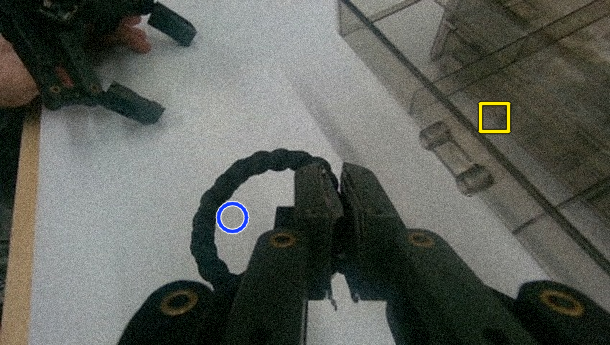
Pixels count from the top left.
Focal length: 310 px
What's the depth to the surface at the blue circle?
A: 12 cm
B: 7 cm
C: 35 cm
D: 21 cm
D
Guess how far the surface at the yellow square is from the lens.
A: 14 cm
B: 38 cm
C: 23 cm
C
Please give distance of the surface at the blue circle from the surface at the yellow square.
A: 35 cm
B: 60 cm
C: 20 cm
C
